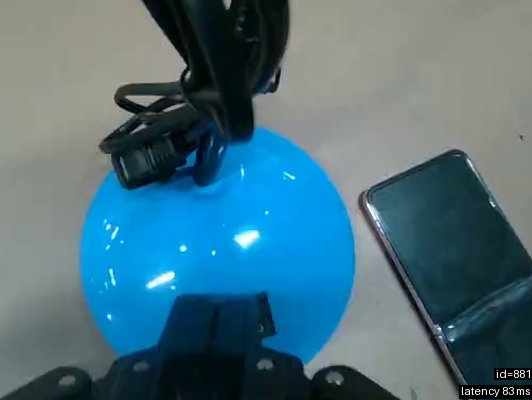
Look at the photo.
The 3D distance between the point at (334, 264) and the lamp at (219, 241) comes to 0.061 m.
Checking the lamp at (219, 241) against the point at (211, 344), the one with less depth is the point at (211, 344).
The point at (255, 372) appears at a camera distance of 0.089 m.
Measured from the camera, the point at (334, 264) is 0.216 m away.
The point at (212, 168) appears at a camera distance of 0.178 m.
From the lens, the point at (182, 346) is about 0.104 m away.
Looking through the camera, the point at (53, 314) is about 0.191 m away.
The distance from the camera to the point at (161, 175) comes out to 0.169 m.
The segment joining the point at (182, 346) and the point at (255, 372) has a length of 0.024 m.
